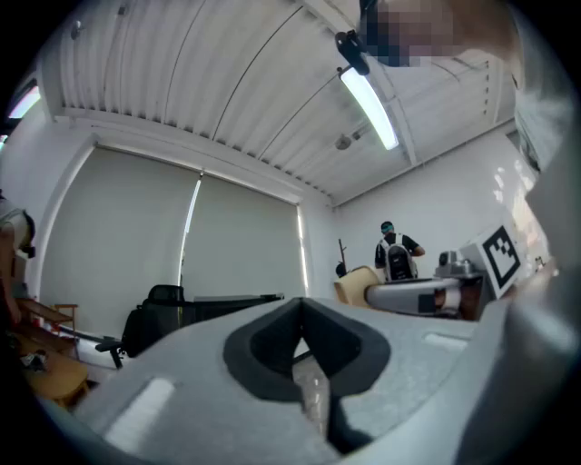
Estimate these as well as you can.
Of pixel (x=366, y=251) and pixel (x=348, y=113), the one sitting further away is pixel (x=366, y=251).
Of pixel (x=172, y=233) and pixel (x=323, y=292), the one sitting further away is pixel (x=323, y=292).
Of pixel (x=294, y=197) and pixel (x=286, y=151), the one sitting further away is pixel (x=294, y=197).
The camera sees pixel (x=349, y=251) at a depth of 9.3 ft.
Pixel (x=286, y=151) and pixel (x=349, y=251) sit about 7.6 ft from each other.
